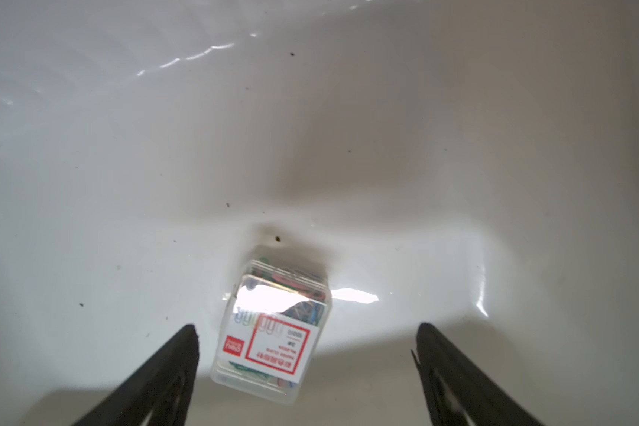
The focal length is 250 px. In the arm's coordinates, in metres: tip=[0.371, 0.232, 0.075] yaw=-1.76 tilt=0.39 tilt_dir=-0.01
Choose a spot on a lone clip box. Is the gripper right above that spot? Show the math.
Lone clip box: at (274, 327)
Going straight down, the gripper lands at: (310, 293)
Offset right in the picture ≈ -0.019 m
Offset up in the picture ≈ -0.019 m
Picture right, in the arm's axes = (cos(yaw), sin(yaw)) = (cos(-1.76), sin(-1.76)) = (-0.188, -0.982)
Picture up, in the arm's axes = (-sin(yaw), cos(yaw)) = (0.982, -0.188)
Move = offset right * picture right + offset up * picture up = -0.019 * (-0.188, -0.982) + (-0.019) * (0.982, -0.188) = (-0.015, 0.022) m
New position = tip + move = (0.371, 0.232) + (-0.015, 0.022) = (0.356, 0.254) m
Distance to move = sqrt((-0.015)^2 + 0.022^2) = 0.027 m
Lined up (within 0.02 m)? 0.027 >= 0.02, so no
